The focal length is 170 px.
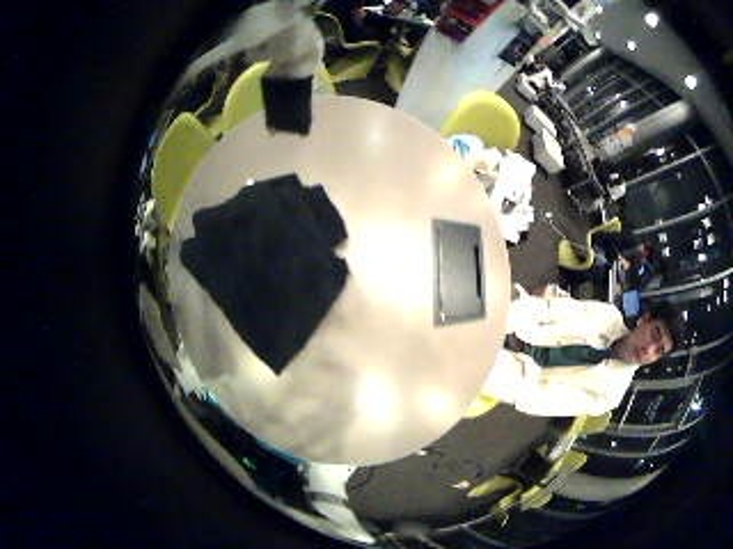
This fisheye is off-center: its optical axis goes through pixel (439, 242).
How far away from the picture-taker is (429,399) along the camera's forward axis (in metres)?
0.27

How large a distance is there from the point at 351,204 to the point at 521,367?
2.433 ft

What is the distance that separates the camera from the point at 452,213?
15.99 inches

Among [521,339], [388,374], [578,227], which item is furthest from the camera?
[578,227]

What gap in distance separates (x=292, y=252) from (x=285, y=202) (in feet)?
0.25

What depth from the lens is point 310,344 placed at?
0.702ft

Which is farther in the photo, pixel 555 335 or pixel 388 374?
pixel 555 335

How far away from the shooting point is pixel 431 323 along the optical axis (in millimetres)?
321

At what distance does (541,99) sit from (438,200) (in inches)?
217.00

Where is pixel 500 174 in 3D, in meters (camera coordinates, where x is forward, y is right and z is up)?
(0.601, 0.228, 0.252)

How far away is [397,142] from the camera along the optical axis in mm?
379

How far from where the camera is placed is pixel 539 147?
6.955 ft

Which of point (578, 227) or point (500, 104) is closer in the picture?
point (500, 104)

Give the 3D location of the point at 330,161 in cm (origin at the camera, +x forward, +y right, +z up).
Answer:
(29.6, -22.4, 16.6)

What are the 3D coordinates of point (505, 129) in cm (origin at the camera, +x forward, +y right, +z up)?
(63.6, 28.3, 49.0)

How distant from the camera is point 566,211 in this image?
2.38 meters

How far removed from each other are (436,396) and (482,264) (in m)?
0.32

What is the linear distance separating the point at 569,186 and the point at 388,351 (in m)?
3.80

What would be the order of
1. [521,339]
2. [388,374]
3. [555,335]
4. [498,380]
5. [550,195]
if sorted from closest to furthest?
[388,374] < [498,380] < [555,335] < [521,339] < [550,195]

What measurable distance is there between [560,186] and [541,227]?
1316 mm

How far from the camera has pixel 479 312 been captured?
374mm

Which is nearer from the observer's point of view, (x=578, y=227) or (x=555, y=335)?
(x=555, y=335)

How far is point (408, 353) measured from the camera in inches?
11.27
